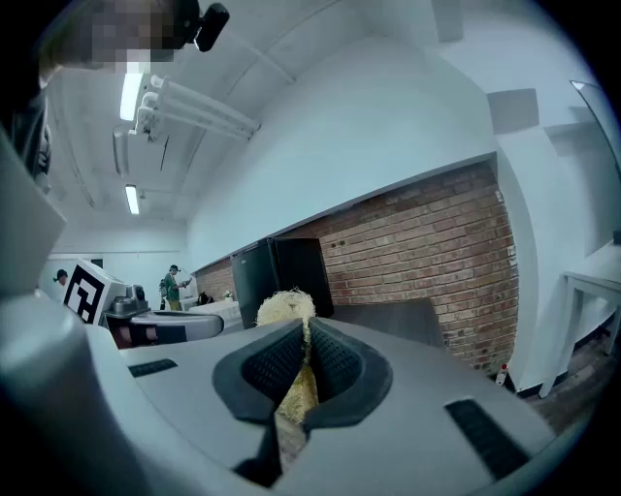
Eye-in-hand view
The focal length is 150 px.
Q: In this picture, how far from the camera is pixel [270, 165] in cm?
A: 126.0 centimeters
Q: quick check: pixel [215, 120] or pixel [223, 201] closer to cam?
A: pixel [215, 120]
Q: What's the camera's distance to pixel [343, 256] in cm?
A: 100.9 centimeters
Q: Pixel [309, 360] — depth in cm?
A: 10.0 centimeters
Q: How far does pixel [393, 173] lie from the point of view of this shot in cm?
A: 68.9 centimeters
Q: Please determine how far apart pixel [223, 201] and pixel [215, 120] are. Give it in cm.
A: 103.4 centimeters
